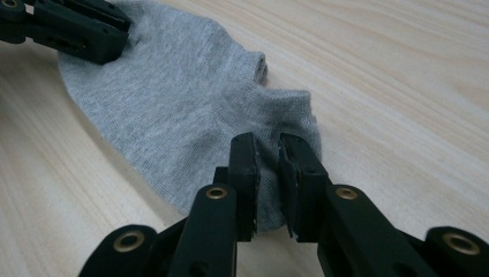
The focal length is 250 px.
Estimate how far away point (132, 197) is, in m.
0.119
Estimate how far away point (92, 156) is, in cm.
13.1
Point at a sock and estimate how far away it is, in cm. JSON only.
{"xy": [173, 98], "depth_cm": 12.4}
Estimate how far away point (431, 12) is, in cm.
15.4
